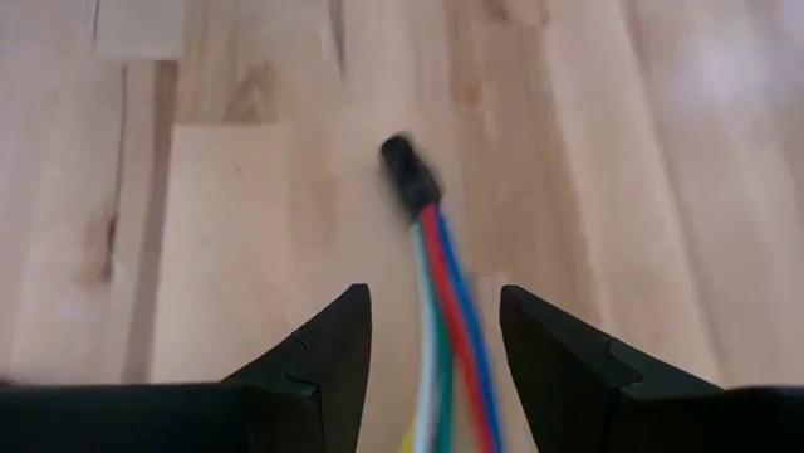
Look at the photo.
the black end cap at column 408, row 175 lateral position vs fingertips: Left by 0.9 cm
forward TCP travel left to the black end cap at column 408, row 175: 6.9 cm
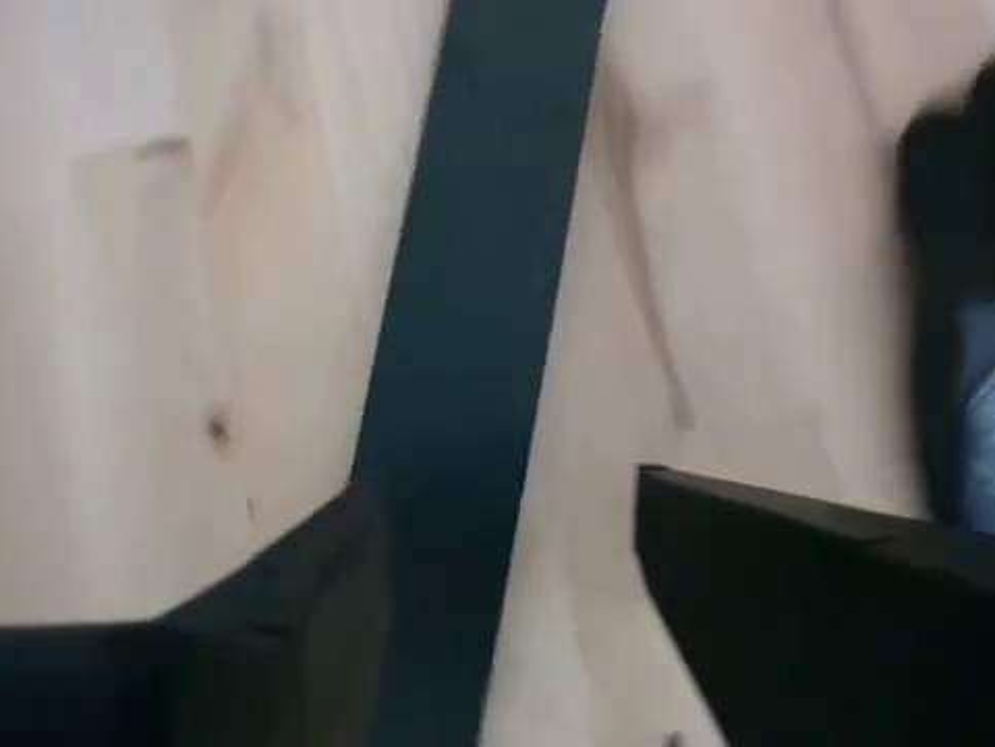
the dark glove at column 933, row 250 lateral position vs fingertips: Right by 13.4 cm
forward TCP travel left to the dark glove at column 933, row 250: 10.4 cm
